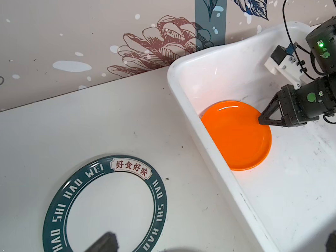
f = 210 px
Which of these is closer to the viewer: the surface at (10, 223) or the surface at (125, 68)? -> The surface at (10, 223)
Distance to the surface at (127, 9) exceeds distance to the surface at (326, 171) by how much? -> 74 millimetres
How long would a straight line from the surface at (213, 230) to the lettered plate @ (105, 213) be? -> 182 millimetres
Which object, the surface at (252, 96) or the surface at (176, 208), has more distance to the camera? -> The surface at (252, 96)
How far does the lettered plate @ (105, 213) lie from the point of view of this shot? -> 396 millimetres
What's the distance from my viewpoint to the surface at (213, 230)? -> 359 millimetres
